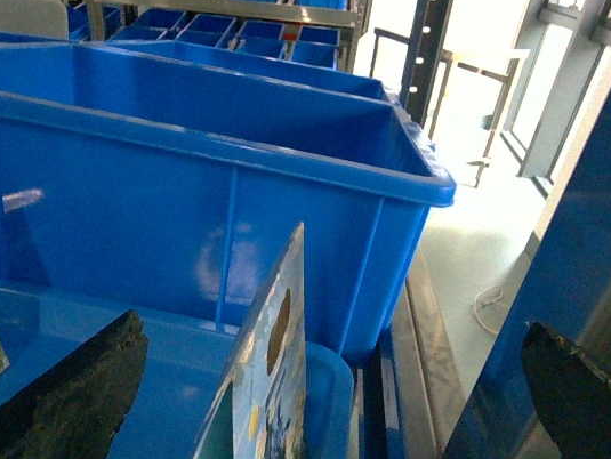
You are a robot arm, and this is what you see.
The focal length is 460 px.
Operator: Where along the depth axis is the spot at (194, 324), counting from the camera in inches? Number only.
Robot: 13.8
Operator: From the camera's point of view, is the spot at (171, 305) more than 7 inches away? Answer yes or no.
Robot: yes
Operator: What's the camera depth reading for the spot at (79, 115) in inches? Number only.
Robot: 11.5
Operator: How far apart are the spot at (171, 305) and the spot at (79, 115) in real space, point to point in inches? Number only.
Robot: 6.1
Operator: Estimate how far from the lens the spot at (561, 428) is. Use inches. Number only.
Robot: 3.5
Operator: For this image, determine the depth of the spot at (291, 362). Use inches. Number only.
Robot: 9.0
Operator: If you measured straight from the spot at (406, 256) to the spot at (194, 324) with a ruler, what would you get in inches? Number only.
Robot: 6.6
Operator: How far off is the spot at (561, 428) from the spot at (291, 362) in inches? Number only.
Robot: 6.0
